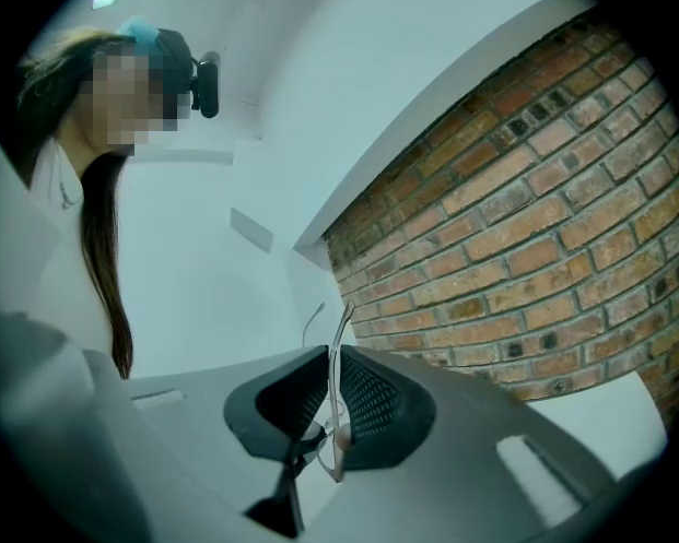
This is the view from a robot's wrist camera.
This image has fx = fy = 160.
Guess how far pixel (x=461, y=288) is from the lens. 33.2 centimetres
Quick one: depth of pixel (x=259, y=344)? 56.2 centimetres
Which of the two, pixel (x=300, y=275) or pixel (x=404, y=237), is further from the camera? Pixel (x=300, y=275)
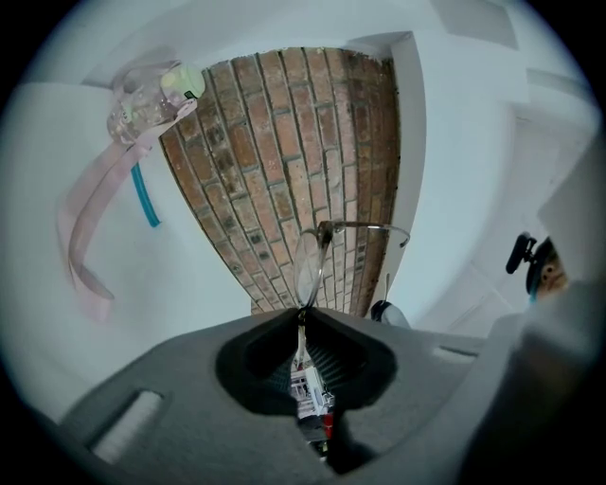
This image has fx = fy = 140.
Guess how far pixel (x=235, y=197) is from the lens. 38.1 centimetres
Quick one: depth of pixel (x=195, y=128)? 25.1 centimetres
Which of the two, pixel (x=317, y=163) or pixel (x=216, y=158), is further from the camera? Pixel (x=317, y=163)
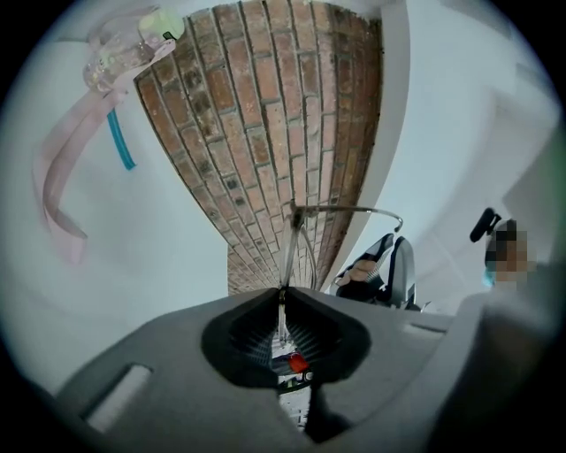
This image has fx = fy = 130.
Guess how far pixel (x=222, y=195) is from the lens. 45.6 centimetres
Quick one: depth of pixel (x=177, y=177)? 34.1 centimetres
Which of the two, pixel (x=376, y=197) or pixel (x=292, y=109), is further from the camera? Pixel (x=376, y=197)
